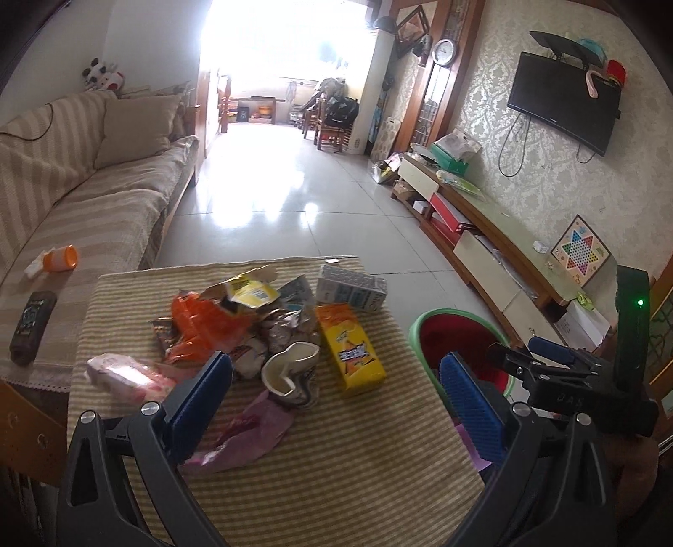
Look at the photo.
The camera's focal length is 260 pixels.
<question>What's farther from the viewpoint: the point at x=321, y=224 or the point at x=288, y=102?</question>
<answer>The point at x=288, y=102 is the more distant one.</answer>
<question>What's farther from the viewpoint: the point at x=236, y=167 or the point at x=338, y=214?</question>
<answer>The point at x=236, y=167 is the more distant one.</answer>
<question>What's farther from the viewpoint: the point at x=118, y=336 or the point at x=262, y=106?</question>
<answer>The point at x=262, y=106 is the more distant one.</answer>
